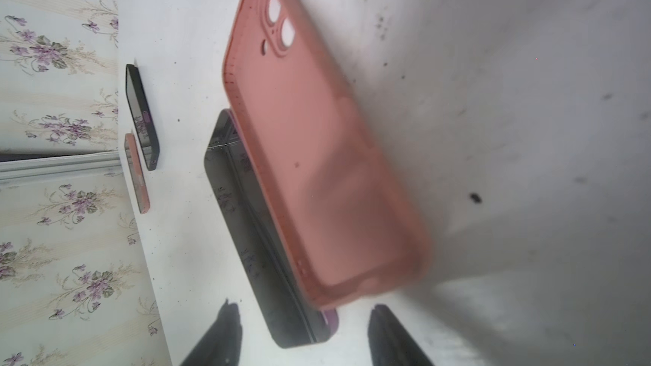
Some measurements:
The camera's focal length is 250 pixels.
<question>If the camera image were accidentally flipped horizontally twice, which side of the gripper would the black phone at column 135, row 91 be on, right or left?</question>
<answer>Left.</answer>
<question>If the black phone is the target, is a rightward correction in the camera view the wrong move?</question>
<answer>Yes.</answer>
